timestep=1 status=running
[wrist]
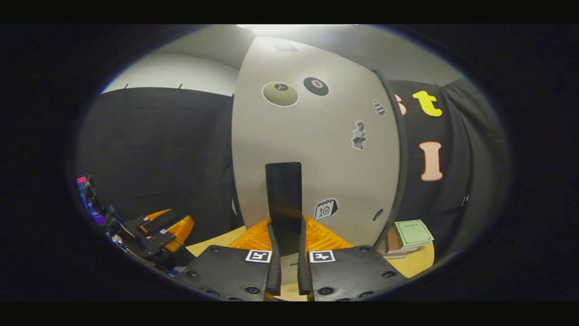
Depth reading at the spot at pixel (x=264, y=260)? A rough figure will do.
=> 69 mm.
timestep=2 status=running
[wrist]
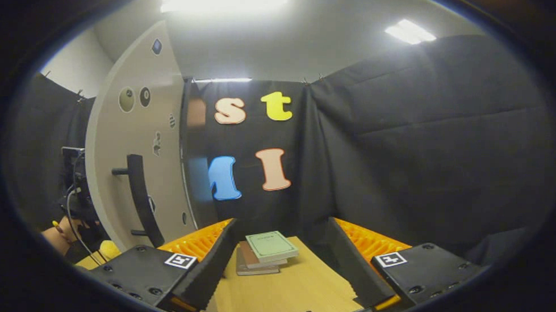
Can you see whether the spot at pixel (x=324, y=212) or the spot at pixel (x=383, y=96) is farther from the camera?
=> The spot at pixel (x=324, y=212).
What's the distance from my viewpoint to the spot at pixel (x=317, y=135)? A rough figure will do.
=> 1029 mm.
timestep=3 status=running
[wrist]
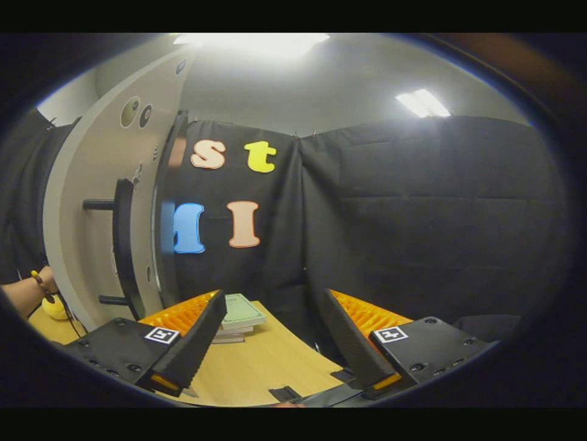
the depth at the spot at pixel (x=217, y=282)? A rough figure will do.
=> 908 mm.
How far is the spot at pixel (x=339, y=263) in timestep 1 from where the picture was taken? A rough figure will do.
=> 64 mm.
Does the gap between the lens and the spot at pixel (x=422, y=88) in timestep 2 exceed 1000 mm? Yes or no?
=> No.
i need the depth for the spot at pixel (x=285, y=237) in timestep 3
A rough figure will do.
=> 1037 mm.
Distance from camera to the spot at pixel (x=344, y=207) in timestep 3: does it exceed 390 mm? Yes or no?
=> Yes.
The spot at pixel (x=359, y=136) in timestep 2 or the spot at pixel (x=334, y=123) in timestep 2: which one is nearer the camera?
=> The spot at pixel (x=359, y=136) in timestep 2.
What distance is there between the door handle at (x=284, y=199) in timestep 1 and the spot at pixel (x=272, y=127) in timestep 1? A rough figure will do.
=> 77 mm.
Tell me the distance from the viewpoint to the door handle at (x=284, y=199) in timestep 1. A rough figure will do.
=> 125 mm.
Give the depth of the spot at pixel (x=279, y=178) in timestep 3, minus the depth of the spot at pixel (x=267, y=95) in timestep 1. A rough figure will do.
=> 945 mm.
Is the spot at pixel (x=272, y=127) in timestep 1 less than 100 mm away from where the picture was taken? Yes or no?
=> No.
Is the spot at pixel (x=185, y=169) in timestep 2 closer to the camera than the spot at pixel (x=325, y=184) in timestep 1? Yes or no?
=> No.
